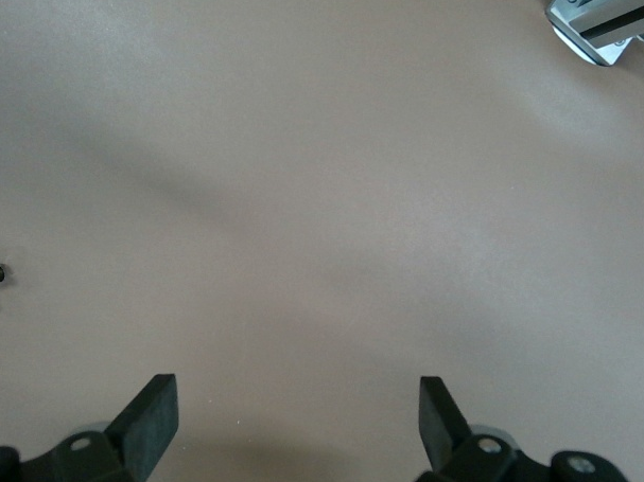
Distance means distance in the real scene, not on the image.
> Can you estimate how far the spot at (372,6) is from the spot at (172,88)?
approx. 18 centimeters
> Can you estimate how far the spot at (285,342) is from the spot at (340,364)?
approx. 6 centimeters
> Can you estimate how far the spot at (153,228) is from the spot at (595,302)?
approx. 44 centimeters
